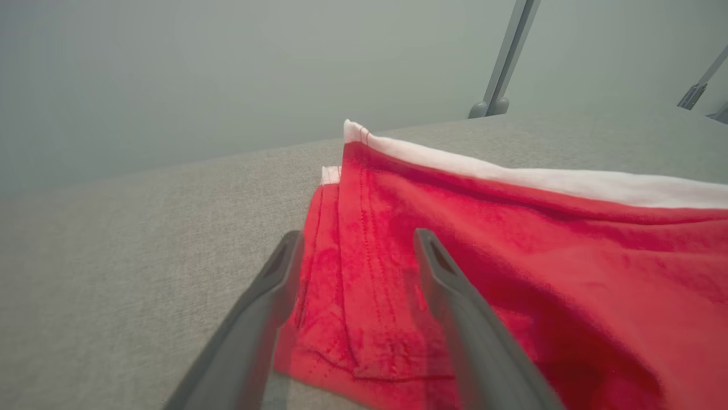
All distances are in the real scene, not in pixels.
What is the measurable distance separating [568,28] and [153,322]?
2.697ft

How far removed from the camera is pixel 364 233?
15.2cm

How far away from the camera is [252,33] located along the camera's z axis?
385 millimetres

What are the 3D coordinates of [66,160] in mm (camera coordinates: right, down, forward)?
(-433, -55, 397)

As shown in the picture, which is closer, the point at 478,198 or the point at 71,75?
the point at 478,198

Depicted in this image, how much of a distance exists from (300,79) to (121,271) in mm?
383

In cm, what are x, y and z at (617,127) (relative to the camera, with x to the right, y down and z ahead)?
(30.6, -8.5, 32.2)

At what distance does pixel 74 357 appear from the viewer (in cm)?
10.9

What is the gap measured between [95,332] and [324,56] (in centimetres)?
43.1

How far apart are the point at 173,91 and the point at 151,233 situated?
12.59 inches

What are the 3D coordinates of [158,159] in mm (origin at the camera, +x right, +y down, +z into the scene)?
(-324, -62, 448)

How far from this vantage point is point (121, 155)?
423mm

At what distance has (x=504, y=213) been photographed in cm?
16.7

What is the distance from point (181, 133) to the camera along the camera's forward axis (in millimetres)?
436

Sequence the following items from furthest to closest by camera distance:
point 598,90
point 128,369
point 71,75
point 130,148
point 598,90
point 130,148
point 71,75
point 128,369

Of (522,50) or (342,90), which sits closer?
(342,90)

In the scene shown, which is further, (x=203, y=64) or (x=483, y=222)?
(x=203, y=64)

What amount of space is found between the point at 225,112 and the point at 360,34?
0.801 ft

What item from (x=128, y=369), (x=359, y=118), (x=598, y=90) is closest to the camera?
(x=128, y=369)

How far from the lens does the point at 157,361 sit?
11.0 cm

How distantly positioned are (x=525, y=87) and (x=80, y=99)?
0.82 metres

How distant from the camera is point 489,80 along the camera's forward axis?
594 mm

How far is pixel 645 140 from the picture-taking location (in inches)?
11.75
